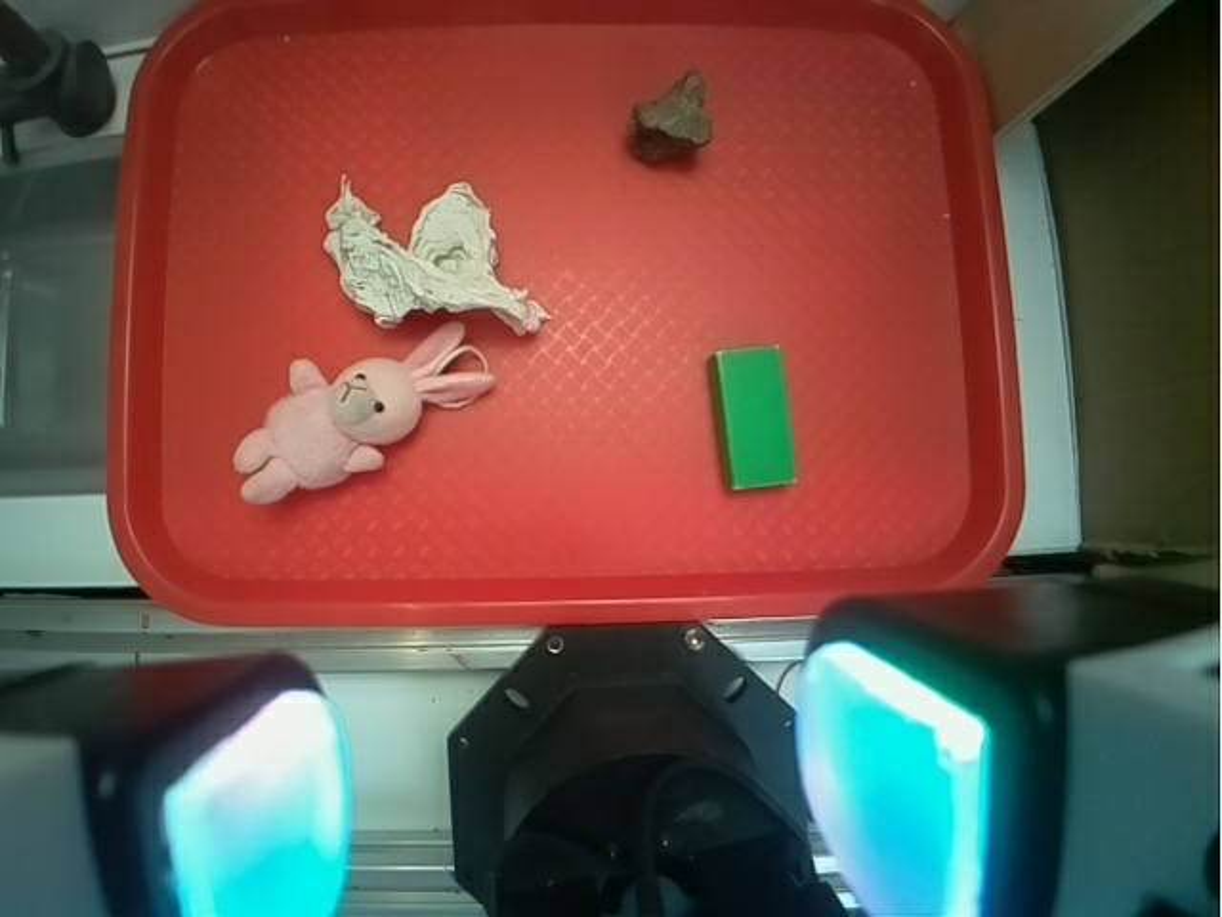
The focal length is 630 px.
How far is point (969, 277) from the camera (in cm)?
29.0
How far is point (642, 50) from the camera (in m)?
0.297
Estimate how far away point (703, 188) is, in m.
0.294
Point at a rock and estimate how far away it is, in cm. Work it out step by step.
Pixel: (674, 119)
Edges: (630, 126), (705, 112)
Size in the image = √((705 − 630)² + (126 − 112)²) = 76 px
True size ≈ 3.3 cm
Depth = focal length × true size ÷ size in the image = 630 × 3.3 ÷ 76 = 27.4 cm
